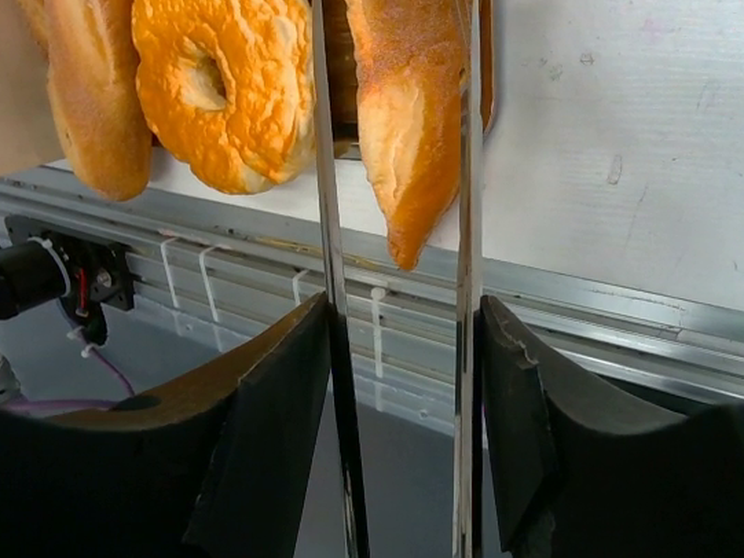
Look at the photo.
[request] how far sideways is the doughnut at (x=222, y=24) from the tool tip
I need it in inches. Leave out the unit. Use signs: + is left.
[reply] 4.1
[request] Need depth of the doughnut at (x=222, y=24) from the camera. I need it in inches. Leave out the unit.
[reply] 11.1
